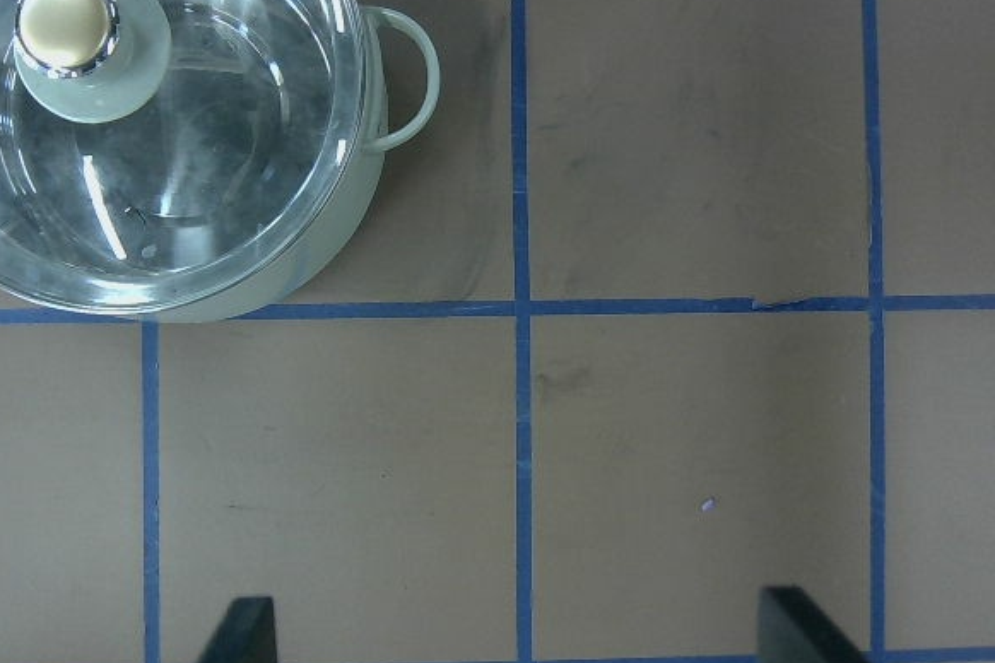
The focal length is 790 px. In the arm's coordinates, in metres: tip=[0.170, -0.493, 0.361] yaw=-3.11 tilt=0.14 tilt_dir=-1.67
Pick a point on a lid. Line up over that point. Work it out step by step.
Lid: pixel (211, 130)
Where the gripper would land: (463, 432)
Error right in the image ≈ -0.139 m
Error up in the image ≈ 0.177 m
Image right, in the arm's axes = (cos(yaw), sin(yaw)) = (cos(-3.11), sin(-3.11)) = (-1.000, -0.032)
Image up, in the arm's axes = (-sin(yaw), cos(yaw)) = (0.032, -1.000)
Move = error right × image right + error up × image up = -0.139 × (-1.000, -0.032) + 0.177 × (0.032, -1.000) = (0.145, -0.173) m
New position = tip + move = (0.170, -0.493) + (0.145, -0.173) = (0.315, -0.666) m
Distance to move = √(0.145² + (-0.173)²) = 0.226 m
Already lined up (within 0.02 m)? 0.226 ≥ 0.02, so no
